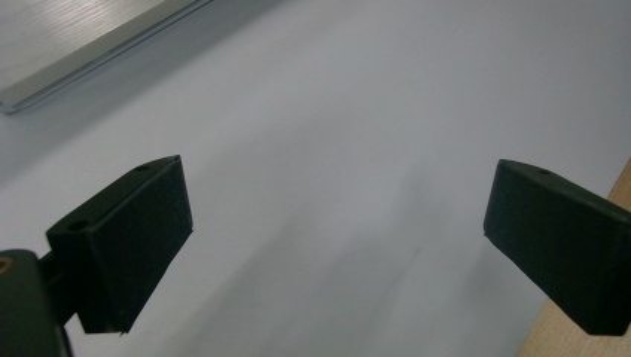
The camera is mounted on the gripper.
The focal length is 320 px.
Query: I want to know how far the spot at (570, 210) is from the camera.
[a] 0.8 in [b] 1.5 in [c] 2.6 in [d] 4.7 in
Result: [c]
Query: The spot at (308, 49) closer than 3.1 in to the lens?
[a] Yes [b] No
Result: [b]
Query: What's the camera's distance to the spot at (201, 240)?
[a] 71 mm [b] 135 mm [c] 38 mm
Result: [b]
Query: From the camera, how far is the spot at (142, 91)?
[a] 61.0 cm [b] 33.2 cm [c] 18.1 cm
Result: [c]
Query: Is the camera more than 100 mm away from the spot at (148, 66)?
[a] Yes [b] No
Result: [a]
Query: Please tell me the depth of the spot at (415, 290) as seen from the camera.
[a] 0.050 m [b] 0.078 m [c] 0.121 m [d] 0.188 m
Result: [c]
